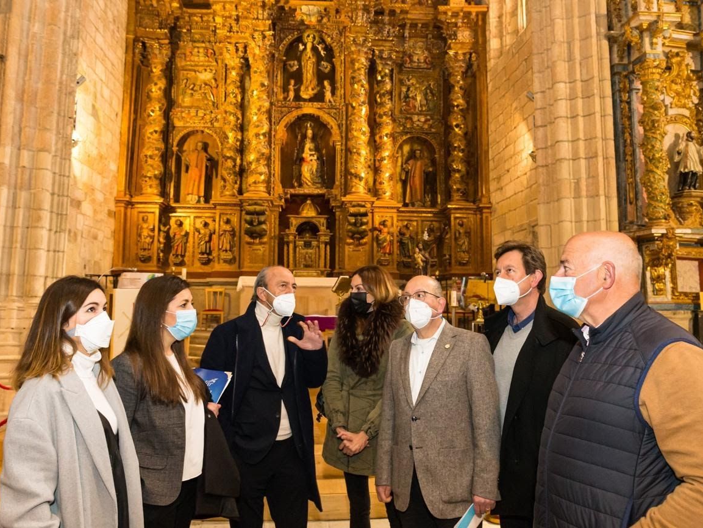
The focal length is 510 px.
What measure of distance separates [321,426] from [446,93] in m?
11.2

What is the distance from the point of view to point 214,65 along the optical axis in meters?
14.0

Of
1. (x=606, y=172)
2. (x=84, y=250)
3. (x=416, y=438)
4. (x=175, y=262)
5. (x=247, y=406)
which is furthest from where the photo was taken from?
(x=175, y=262)

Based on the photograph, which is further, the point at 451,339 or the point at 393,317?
the point at 393,317

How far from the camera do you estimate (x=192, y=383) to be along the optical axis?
97.9 inches

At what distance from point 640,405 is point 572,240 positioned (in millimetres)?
638

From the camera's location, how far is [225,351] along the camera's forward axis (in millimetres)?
3003

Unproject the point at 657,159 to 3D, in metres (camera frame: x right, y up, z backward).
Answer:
(4.36, 1.48, -7.14)

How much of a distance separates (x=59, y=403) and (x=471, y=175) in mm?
13044

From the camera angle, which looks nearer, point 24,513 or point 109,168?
point 24,513

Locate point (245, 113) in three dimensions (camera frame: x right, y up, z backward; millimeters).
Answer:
(-2876, 4073, -13924)

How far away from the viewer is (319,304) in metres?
9.79

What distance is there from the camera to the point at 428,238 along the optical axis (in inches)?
538

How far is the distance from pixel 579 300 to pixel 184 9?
14.8m

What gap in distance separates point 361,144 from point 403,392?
11680 millimetres

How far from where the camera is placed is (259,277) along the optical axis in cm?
318

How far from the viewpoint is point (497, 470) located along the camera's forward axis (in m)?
2.34

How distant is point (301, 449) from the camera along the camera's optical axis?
2.95m

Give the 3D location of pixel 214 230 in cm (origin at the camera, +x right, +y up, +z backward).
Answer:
(-359, 88, -1345)

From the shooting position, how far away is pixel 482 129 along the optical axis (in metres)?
13.5

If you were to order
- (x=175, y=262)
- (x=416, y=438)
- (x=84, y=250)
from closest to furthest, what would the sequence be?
(x=416, y=438) → (x=84, y=250) → (x=175, y=262)

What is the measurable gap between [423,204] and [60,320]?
41.7ft
